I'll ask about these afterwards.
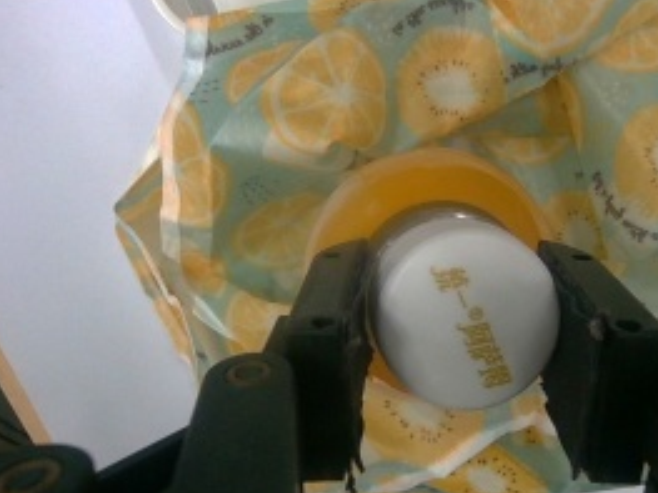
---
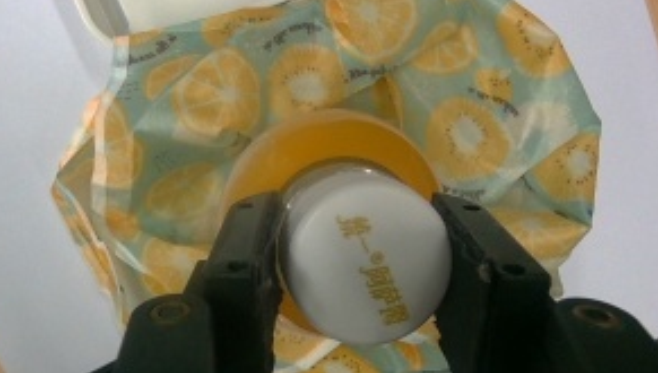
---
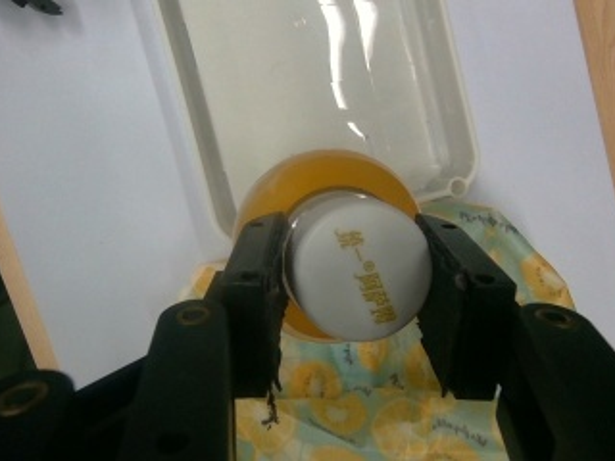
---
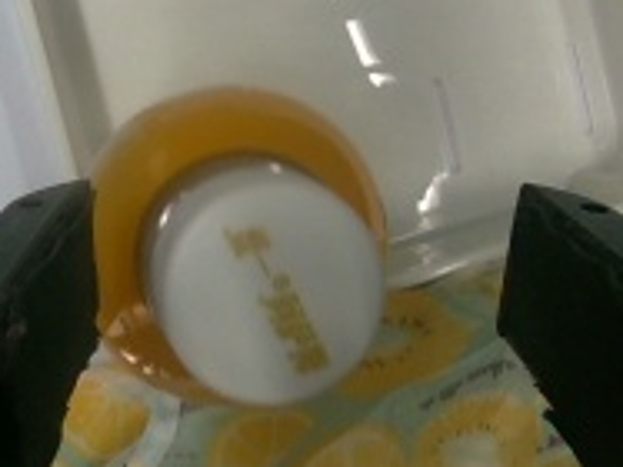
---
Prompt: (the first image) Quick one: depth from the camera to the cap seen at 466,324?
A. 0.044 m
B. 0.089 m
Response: B

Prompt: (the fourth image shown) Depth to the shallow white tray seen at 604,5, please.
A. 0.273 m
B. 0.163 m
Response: A

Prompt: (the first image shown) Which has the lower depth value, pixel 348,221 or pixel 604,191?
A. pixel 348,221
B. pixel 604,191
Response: A

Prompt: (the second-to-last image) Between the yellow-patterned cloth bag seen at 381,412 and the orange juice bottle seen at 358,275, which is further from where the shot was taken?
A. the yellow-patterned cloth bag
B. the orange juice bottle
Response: A

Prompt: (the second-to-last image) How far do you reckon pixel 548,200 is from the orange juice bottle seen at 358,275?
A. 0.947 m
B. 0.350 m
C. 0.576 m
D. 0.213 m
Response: B

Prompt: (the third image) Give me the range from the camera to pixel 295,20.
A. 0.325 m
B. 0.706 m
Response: A

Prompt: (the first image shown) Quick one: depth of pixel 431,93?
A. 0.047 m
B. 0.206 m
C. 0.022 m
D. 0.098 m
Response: B

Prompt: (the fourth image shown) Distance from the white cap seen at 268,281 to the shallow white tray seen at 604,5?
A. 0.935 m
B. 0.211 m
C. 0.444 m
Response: B

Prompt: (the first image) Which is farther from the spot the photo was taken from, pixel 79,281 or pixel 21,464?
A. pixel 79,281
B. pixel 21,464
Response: A

